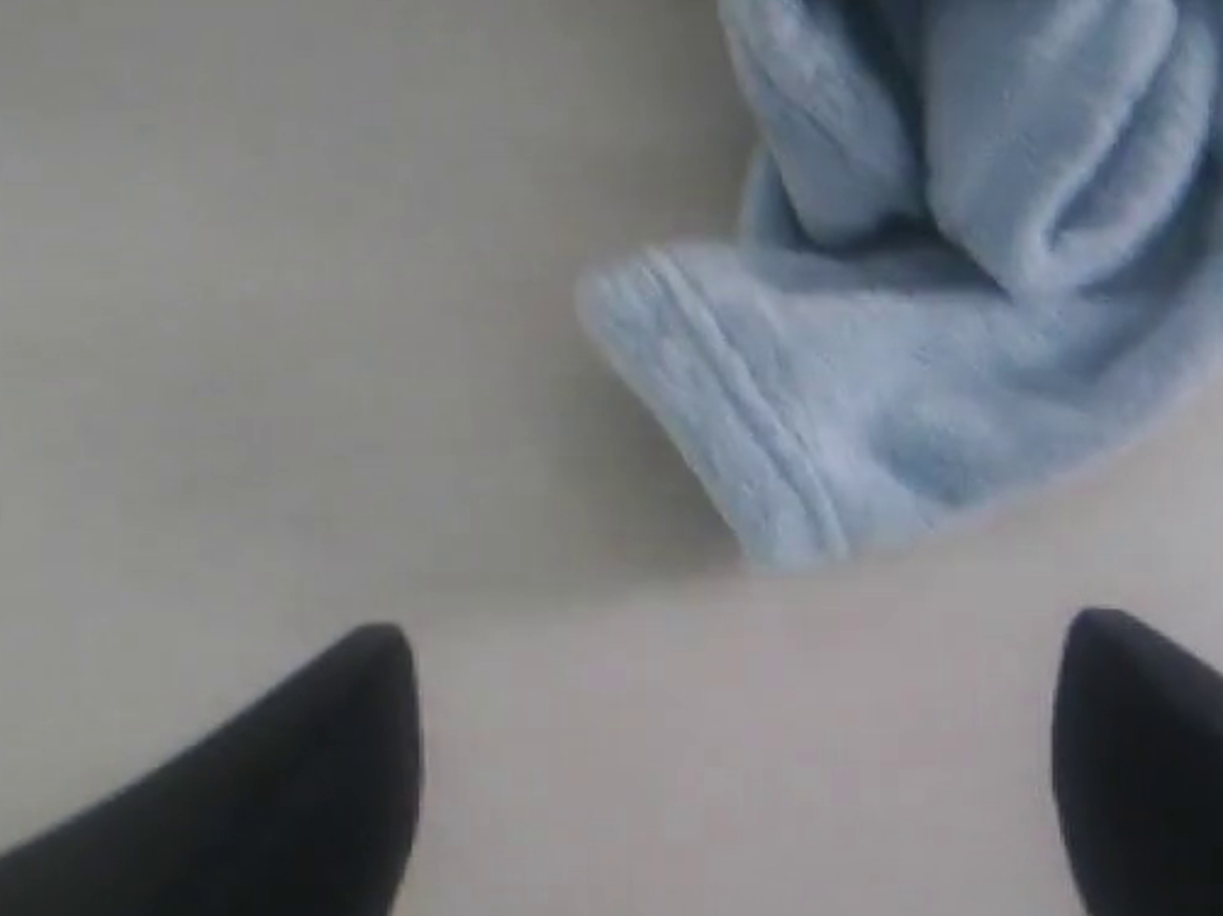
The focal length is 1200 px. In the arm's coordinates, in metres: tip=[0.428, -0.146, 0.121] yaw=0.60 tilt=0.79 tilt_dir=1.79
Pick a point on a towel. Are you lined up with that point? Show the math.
Towel: pixel (1048, 123)
Where the gripper would land if lowered straight down: (507, 825)
Error right in the picture ≈ 0.099 m
Error up in the picture ≈ 0.149 m
Picture right, in the arm's axes = (cos(yaw), sin(yaw)) = (cos(0.60), sin(0.60)) = (0.825, 0.565)
Picture up, in the arm's axes = (-sin(yaw), cos(yaw)) = (-0.565, 0.825)
Move = error right · picture right + error up · picture up = 0.099 · (0.825, 0.565) + 0.149 · (-0.565, 0.825) = (-0.003, 0.179) m
Goal = tip + move = (0.428, -0.146) + (-0.003, 0.179) = (0.425, 0.033) m
Distance to move = √((-0.003)² + 0.179²) = 0.179 m
Lined up (within 0.02 m)? 0.179 ≥ 0.02, so no
